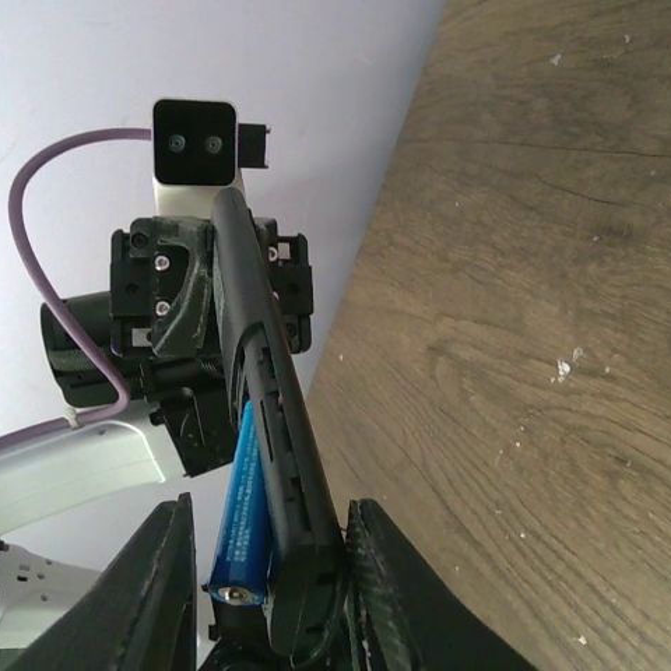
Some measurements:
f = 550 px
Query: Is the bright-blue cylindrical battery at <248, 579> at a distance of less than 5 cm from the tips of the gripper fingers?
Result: yes
